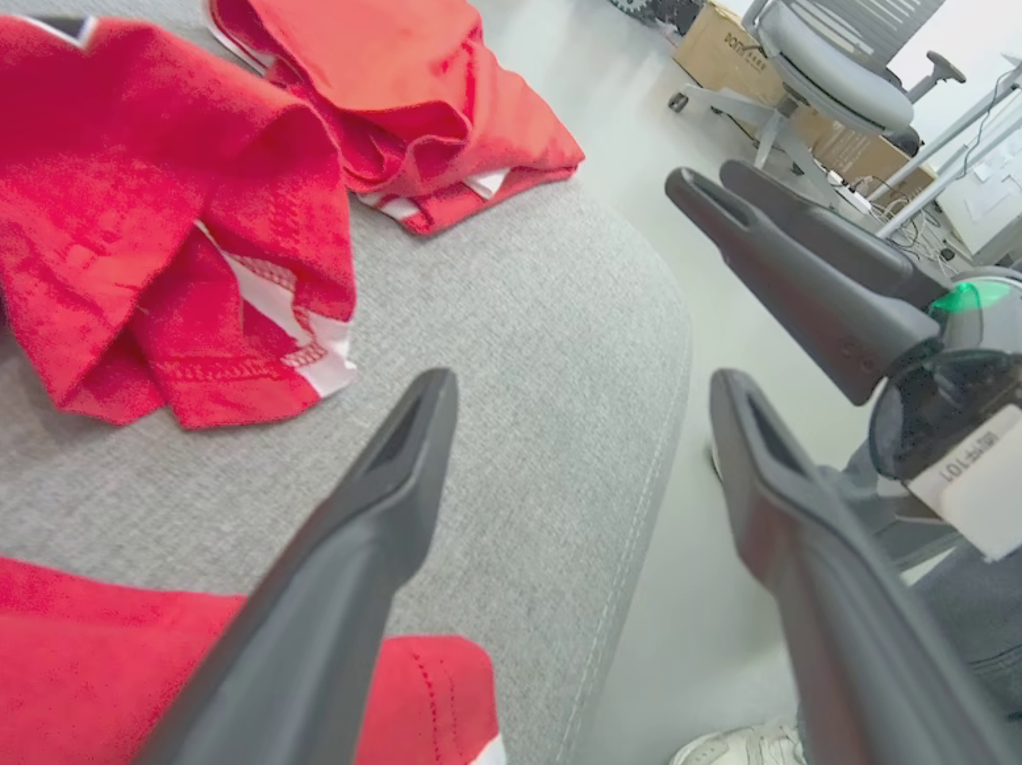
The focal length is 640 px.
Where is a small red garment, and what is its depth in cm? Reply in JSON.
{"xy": [40, 157], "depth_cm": 13.3}
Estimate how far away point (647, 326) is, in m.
0.362
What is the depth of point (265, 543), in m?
0.157
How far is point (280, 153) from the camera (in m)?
0.152
